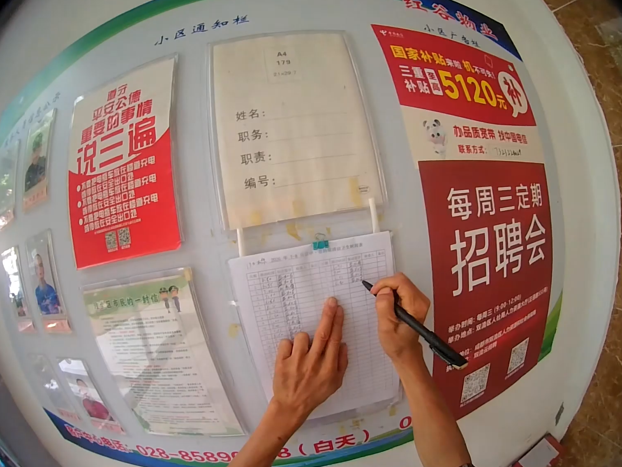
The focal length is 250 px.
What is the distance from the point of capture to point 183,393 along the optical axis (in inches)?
11.67

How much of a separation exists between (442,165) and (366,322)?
0.26 meters

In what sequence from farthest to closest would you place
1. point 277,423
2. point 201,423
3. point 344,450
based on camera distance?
1. point 344,450
2. point 201,423
3. point 277,423

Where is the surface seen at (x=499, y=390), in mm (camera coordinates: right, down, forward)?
(450, 365, 382)

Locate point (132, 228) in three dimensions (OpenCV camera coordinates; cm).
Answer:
(-24.1, -1.1, 28.0)

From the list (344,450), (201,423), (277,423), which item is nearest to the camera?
(277,423)

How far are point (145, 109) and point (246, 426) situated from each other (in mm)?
509

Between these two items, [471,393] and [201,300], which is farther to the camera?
[471,393]

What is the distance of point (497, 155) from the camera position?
35.8 centimetres

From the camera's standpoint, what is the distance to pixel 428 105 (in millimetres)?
338

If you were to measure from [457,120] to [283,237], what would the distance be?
349mm

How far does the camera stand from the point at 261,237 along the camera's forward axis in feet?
1.03

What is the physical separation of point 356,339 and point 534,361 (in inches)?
22.09

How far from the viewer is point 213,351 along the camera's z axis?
30.6 centimetres

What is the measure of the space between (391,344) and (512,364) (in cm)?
41.8

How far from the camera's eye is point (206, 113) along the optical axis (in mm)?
292

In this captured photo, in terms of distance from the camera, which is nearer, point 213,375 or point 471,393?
point 213,375

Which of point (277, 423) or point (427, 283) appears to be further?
point (427, 283)

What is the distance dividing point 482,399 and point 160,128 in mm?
789

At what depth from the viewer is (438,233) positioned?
0.35 m

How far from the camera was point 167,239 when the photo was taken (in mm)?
289

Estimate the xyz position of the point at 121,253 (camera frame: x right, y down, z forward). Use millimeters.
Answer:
(-264, 24, 277)

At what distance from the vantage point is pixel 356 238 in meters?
0.33
